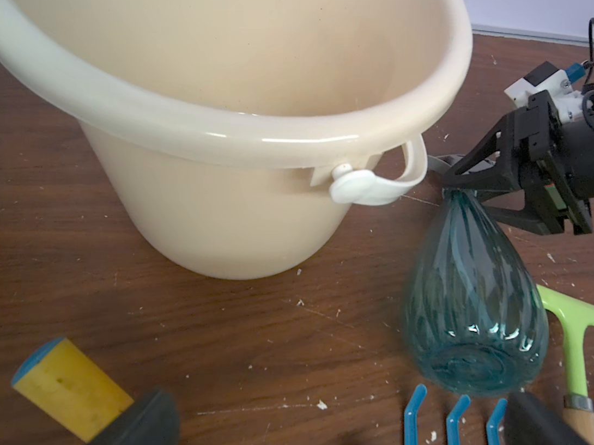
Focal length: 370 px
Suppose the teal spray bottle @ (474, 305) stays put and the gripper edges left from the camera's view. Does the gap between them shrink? no
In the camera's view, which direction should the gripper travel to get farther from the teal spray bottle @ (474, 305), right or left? left
